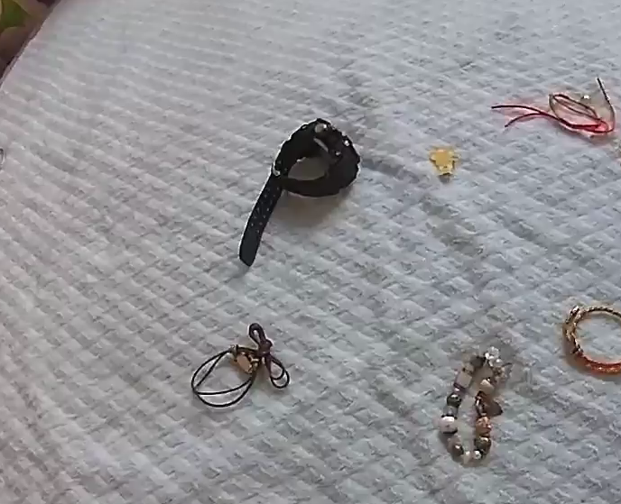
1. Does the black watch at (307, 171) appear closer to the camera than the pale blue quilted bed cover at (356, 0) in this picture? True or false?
true
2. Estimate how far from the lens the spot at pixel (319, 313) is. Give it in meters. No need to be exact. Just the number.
0.42
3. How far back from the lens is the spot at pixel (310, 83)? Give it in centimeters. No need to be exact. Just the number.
55
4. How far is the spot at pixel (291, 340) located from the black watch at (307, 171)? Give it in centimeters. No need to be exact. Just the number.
16
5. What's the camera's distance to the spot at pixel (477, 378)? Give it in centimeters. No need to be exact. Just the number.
37
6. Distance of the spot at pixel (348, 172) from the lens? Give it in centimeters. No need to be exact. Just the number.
46
